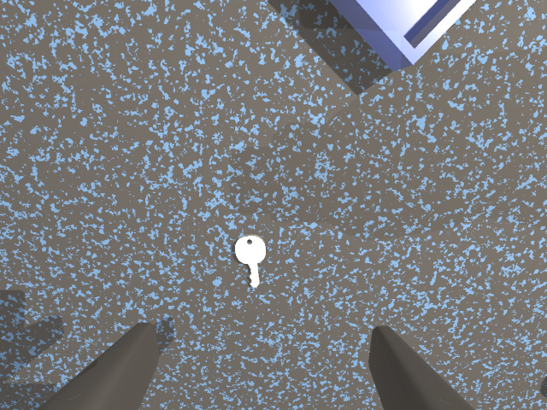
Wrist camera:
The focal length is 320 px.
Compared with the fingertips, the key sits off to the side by 12 mm left.
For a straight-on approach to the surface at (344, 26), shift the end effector 46 mm right and 119 mm up.
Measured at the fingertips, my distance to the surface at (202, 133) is 147 mm.
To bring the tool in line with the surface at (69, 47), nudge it left.
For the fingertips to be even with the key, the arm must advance 124 mm.
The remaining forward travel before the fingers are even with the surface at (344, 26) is 129 mm.
